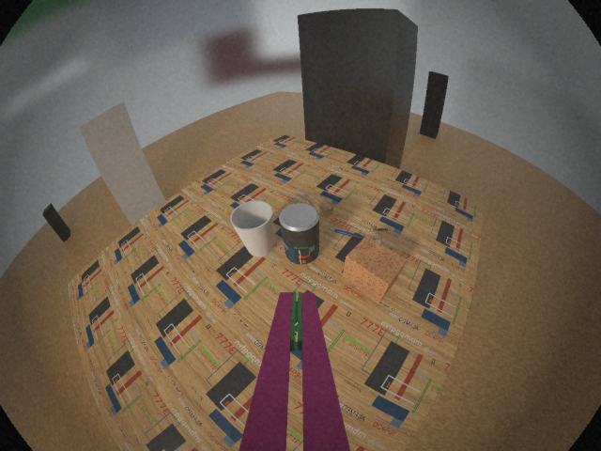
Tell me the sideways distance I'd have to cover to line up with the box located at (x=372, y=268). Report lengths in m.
Right: 0.123 m.
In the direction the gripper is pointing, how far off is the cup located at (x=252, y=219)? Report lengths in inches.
Approx. 14.1 in.
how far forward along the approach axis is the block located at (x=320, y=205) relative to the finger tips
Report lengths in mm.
Approx. 428 mm.
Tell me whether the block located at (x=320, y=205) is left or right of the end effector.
Right.
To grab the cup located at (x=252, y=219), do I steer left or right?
Left.
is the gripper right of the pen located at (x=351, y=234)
No.
